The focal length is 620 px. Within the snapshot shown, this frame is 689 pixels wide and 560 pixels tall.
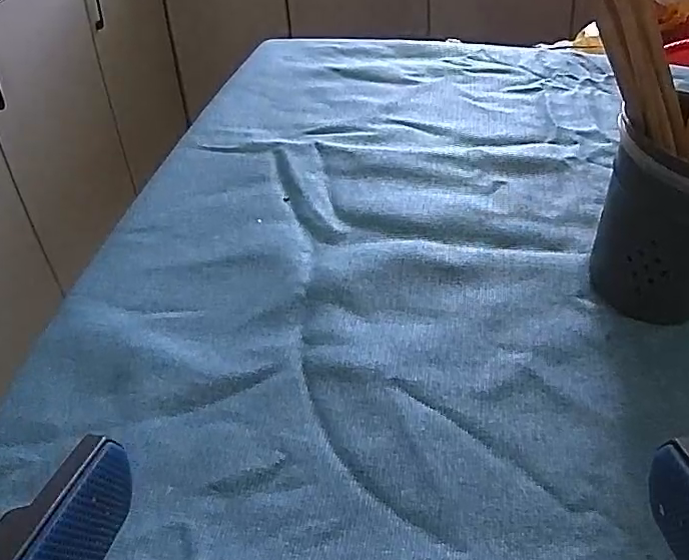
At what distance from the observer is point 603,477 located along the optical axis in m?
0.235

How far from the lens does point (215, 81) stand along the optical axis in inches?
66.27

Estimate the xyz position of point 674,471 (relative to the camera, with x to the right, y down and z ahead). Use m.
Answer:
(0.060, 0.036, 0.098)

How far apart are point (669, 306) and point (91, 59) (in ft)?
4.344

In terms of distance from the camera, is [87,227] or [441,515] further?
[87,227]

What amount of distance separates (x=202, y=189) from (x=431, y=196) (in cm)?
15.3

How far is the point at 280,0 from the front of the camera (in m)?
1.477

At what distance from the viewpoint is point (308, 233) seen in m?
0.369

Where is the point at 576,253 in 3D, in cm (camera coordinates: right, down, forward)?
(13.4, -1.5, 34.0)

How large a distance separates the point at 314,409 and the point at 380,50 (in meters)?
0.417

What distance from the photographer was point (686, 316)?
29.1 cm

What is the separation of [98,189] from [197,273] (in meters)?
1.153

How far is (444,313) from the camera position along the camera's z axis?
0.312 metres

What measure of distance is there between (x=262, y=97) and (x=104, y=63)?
1005 millimetres

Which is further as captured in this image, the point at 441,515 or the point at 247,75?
the point at 247,75

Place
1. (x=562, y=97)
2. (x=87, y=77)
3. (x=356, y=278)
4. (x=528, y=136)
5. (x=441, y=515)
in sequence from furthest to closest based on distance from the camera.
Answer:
1. (x=87, y=77)
2. (x=562, y=97)
3. (x=528, y=136)
4. (x=356, y=278)
5. (x=441, y=515)

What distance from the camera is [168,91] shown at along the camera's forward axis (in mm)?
1659

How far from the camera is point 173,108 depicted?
169.6 centimetres

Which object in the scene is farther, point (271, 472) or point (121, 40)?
point (121, 40)

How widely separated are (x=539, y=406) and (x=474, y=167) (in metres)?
0.198

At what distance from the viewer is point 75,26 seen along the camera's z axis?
3.827ft

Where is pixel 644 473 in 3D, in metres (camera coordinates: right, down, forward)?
(0.128, 0.085, 0.234)

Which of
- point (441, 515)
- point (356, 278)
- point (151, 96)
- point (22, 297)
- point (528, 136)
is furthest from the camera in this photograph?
point (151, 96)
